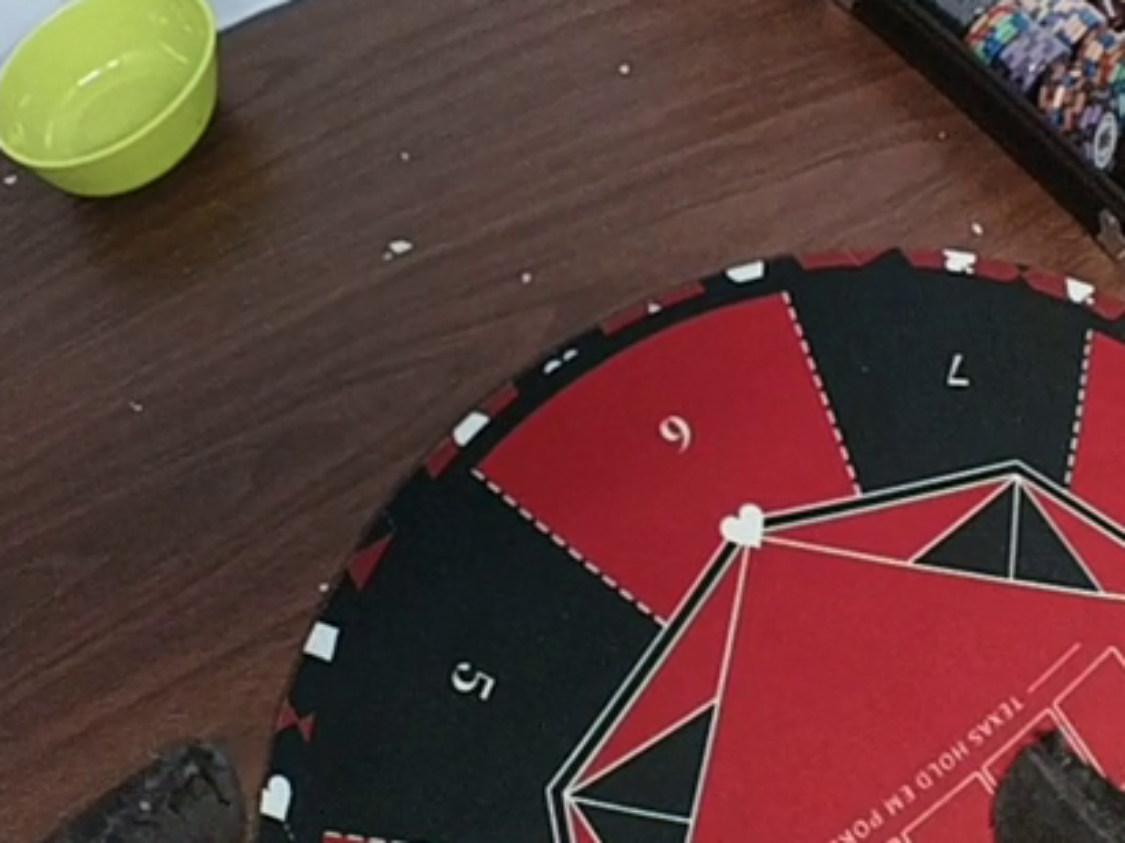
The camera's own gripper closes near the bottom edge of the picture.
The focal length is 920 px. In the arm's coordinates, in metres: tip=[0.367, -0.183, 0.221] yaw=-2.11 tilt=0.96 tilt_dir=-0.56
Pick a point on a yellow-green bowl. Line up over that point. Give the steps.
Yellow-green bowl: pixel (105, 94)
Going straight down, the gripper lands at: (604, 811)
Error right in the image ≈ -0.245 m
Error up in the image ≈ 0.290 m
Image right, in the arm's axes = (cos(yaw), sin(yaw)) = (cos(-2.11), sin(-2.11)) = (-0.513, -0.858)
Image up, in the arm's axes = (-sin(yaw), cos(yaw)) = (0.858, -0.513)
Move = error right × image right + error up × image up = -0.245 × (-0.513, -0.858) + 0.290 × (0.858, -0.513) = (0.375, 0.061) m
Target = tip + move = (0.367, -0.183) + (0.375, 0.061) = (0.742, -0.122) m
Length of the move = √(0.375² + 0.061²) = 0.380 m
Lined up before moving (within 0.02 m)? 0.380 ≥ 0.02, so no
